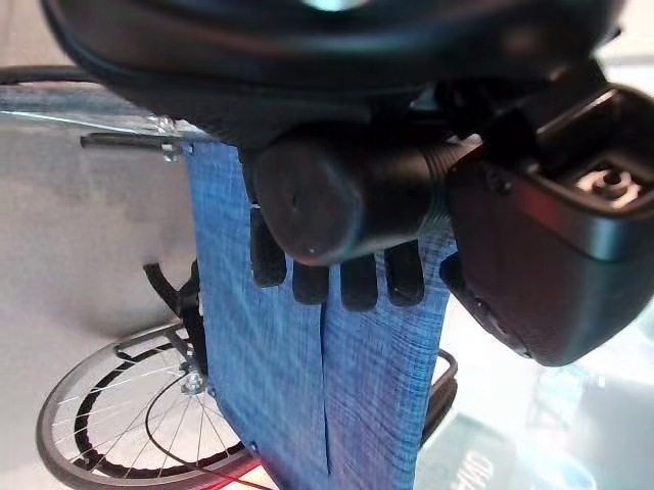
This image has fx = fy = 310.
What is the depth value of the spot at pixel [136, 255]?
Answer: 67.5 centimetres.
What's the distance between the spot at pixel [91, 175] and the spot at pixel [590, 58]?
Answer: 76.2 centimetres.
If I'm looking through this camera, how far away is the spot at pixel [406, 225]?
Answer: 7.9 centimetres.
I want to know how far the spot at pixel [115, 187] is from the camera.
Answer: 62.4 centimetres.
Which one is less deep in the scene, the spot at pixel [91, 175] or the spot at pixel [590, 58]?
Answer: The spot at pixel [590, 58].
